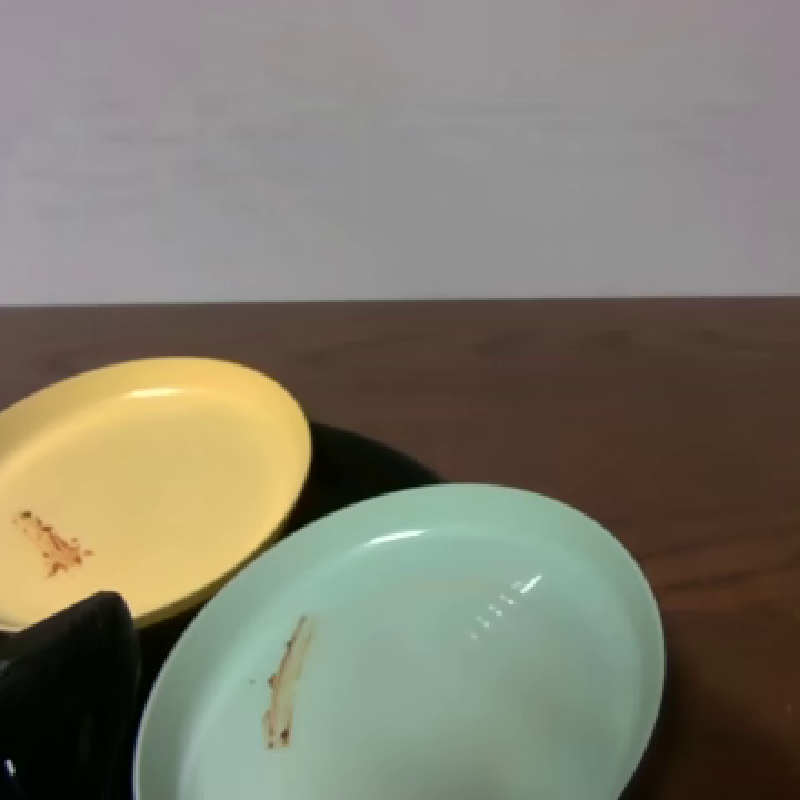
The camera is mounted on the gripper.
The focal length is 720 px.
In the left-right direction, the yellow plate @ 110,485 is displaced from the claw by eight inches left.
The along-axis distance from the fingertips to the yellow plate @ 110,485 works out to ten inches.
